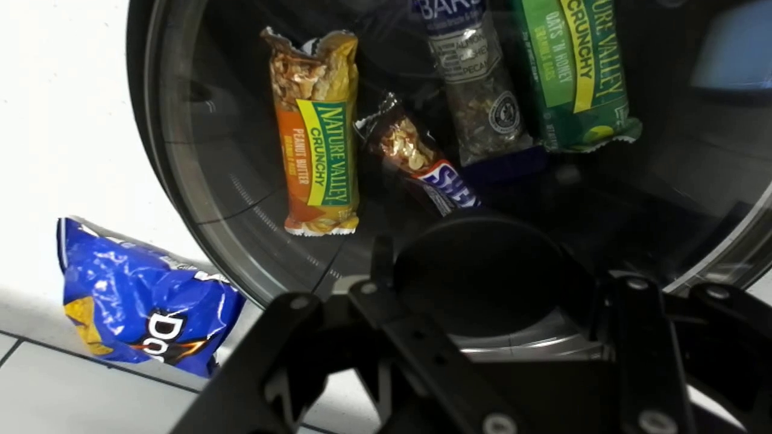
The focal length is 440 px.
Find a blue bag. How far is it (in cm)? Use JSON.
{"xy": [151, 309], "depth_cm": 30.3}
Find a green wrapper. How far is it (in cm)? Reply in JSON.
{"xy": [567, 26], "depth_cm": 18.8}
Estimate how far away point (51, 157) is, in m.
0.289
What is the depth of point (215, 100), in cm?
22.9
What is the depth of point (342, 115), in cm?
22.2
